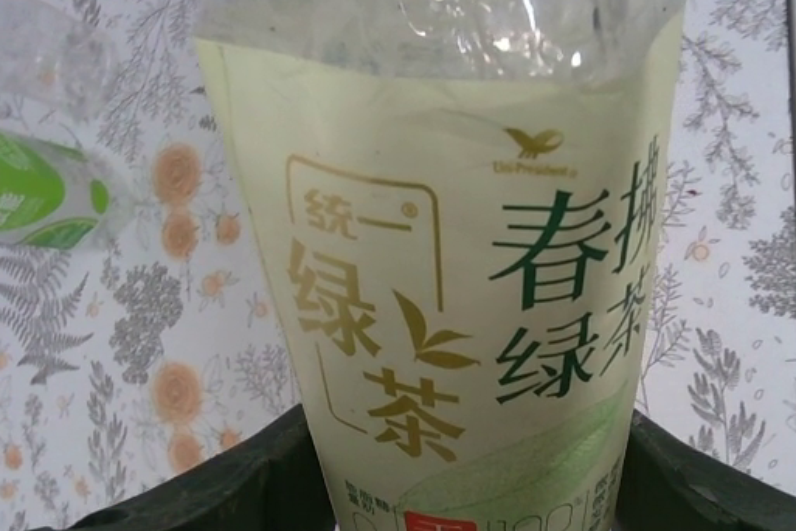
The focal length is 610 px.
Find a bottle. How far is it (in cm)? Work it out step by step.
Location: (39, 55)
Edge pixels: (10, 91), (54, 9)
Apparent span = √((54 − 10)² + (91 − 9)²) = 93 px
Real span ≈ 6.2 cm
Distance = focal length × real span / apparent span = 610 × 6.2 / 93 = 40.7 cm
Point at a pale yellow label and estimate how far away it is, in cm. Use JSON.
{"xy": [456, 230], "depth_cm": 6.9}
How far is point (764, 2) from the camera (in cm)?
29.8
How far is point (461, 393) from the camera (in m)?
0.082
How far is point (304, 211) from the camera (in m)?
0.072
